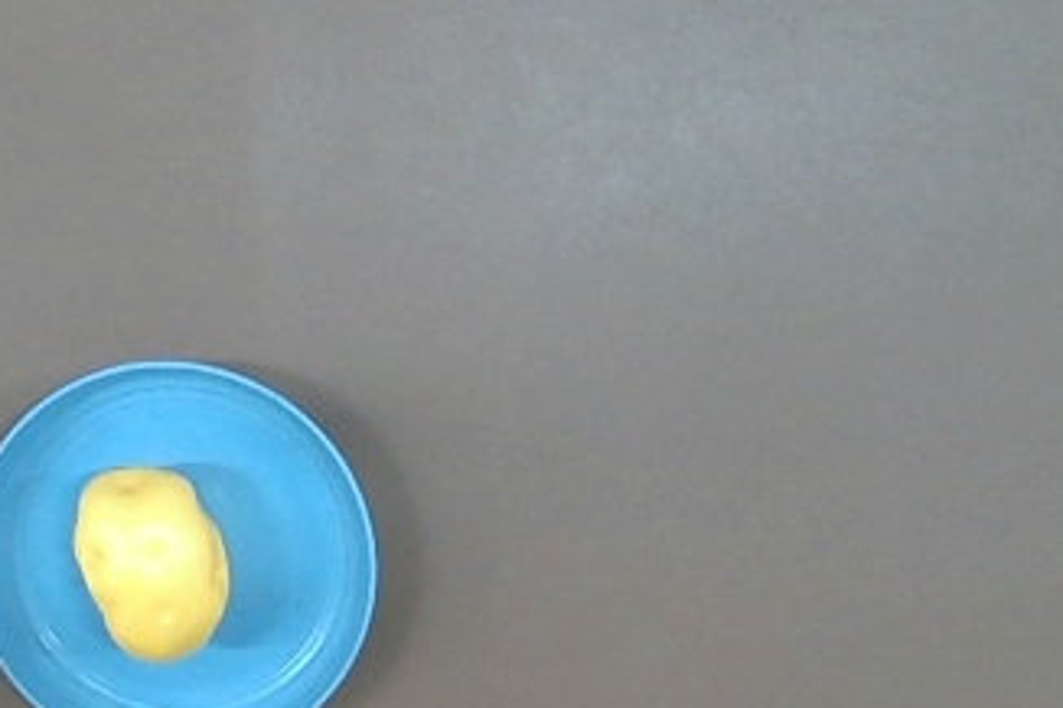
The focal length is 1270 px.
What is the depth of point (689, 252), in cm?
58.7
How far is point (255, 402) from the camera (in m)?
0.59
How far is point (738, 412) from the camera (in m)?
0.60
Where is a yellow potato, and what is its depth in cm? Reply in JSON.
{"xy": [151, 549], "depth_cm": 56.3}
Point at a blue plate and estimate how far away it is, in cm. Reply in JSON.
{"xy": [272, 481], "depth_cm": 60.4}
